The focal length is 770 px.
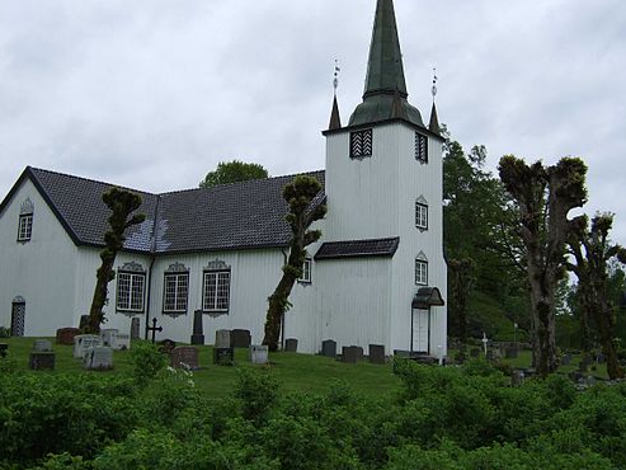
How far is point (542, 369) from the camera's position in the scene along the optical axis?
22.7 metres

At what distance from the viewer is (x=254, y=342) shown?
110 feet

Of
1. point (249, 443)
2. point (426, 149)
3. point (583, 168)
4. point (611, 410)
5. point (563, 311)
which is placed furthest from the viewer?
point (563, 311)

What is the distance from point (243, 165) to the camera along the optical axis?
57.9 meters

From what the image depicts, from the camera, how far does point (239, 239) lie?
35251 mm

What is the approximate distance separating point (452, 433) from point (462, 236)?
4569cm

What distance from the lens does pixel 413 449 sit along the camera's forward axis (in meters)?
7.41

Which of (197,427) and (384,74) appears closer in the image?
(197,427)

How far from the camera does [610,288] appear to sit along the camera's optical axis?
53.5 m

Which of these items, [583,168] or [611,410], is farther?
[583,168]

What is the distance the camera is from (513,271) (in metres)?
58.4

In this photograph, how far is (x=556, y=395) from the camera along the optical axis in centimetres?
1273

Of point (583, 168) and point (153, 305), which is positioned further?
point (153, 305)

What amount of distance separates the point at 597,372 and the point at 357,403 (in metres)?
25.6

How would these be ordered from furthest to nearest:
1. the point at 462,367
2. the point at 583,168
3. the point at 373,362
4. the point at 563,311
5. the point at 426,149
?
1. the point at 563,311
2. the point at 426,149
3. the point at 373,362
4. the point at 583,168
5. the point at 462,367

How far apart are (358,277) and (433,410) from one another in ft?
74.4

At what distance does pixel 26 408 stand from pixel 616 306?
4827 centimetres

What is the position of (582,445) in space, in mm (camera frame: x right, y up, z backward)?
(3077, -2402, -8785)

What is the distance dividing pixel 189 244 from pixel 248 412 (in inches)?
1072

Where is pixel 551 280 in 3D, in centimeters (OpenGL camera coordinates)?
(719, -136, -2312)

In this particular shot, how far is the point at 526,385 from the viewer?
504 inches

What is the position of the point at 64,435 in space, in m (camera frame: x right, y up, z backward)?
(-2.66, -2.14, -8.34)

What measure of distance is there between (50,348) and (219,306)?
11631 mm
